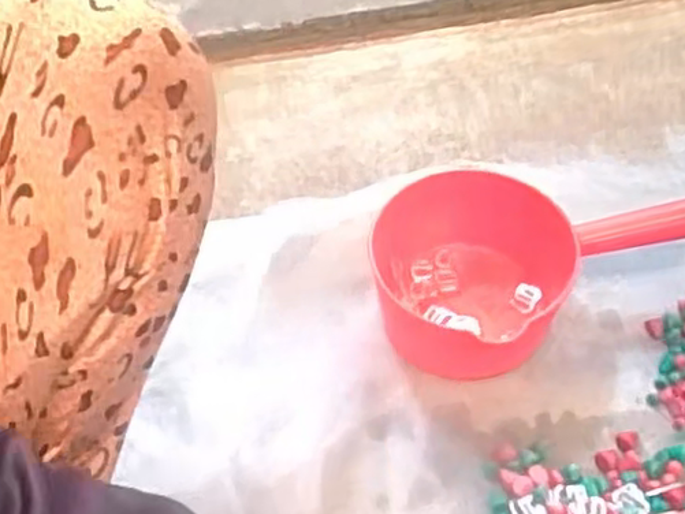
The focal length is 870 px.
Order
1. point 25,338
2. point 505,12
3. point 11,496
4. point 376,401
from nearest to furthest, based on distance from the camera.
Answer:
point 11,496, point 25,338, point 376,401, point 505,12

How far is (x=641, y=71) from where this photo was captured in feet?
3.474

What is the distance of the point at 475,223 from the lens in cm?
70.1

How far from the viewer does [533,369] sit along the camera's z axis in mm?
672

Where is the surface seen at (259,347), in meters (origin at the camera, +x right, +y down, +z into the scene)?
(-0.060, 0.065, 0.628)

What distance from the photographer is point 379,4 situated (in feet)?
3.616

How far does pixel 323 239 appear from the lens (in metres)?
0.733

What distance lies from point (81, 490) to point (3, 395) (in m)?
0.056

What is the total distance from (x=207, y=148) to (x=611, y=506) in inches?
14.56

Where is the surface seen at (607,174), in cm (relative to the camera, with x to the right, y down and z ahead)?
(23.2, -7.2, 76.4)

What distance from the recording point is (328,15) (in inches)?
43.24

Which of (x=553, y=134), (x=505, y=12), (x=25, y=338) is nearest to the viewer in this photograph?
(x=25, y=338)

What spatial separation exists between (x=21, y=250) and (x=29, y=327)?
0.102ft

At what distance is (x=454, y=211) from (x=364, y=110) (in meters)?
0.372

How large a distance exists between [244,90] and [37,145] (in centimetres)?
75.9

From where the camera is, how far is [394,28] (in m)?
1.116

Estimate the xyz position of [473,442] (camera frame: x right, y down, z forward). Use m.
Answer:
(0.095, 0.134, 0.633)

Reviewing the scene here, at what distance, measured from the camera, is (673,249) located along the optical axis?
71.4 centimetres

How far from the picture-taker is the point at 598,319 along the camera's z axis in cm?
68.6

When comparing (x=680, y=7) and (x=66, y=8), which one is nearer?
(x=66, y=8)

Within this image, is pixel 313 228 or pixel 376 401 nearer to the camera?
pixel 376 401

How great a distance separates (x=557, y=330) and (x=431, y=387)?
111 millimetres

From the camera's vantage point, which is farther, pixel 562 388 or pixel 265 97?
pixel 265 97
